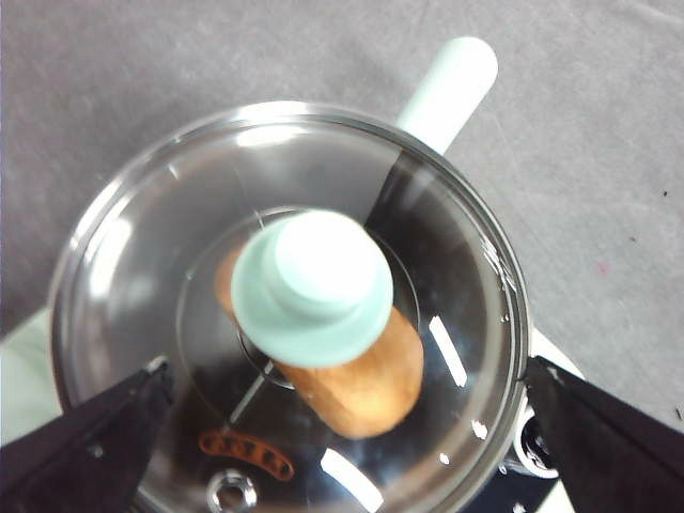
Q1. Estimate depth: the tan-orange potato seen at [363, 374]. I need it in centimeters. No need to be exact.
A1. It's roughly 17 centimeters from the lens.

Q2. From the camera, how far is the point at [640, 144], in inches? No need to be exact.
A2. Around 15 inches.

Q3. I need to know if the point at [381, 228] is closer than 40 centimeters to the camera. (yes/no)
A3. Yes

